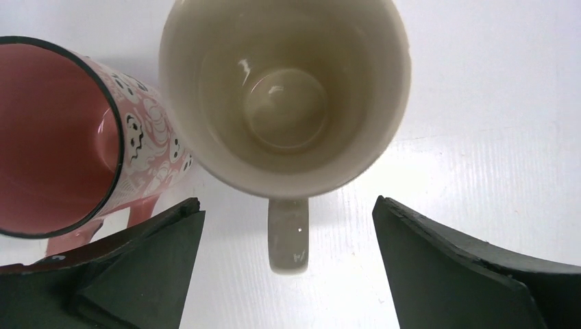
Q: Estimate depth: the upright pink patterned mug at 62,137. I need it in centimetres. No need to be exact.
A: 19cm.
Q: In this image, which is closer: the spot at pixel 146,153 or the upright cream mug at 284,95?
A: The spot at pixel 146,153.
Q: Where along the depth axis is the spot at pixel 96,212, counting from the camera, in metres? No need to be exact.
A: 0.13m.
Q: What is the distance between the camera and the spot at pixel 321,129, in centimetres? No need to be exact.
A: 23cm.
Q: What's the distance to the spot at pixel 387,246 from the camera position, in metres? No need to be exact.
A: 0.13m.
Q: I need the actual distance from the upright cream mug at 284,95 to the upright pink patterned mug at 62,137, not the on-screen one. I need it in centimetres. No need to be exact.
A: 16cm.
